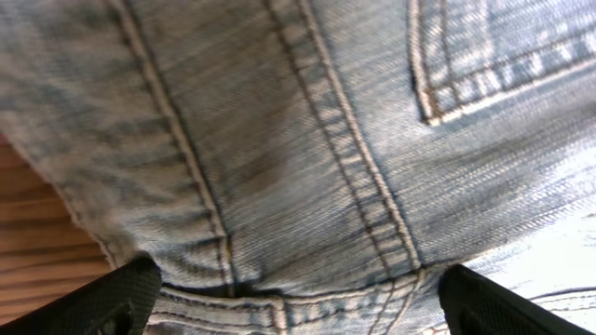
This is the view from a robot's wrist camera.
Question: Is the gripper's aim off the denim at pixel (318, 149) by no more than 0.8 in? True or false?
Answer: false

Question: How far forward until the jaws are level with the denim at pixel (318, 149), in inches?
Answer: around 0.3 in

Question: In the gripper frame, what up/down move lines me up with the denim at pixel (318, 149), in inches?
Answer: 1.6 in up

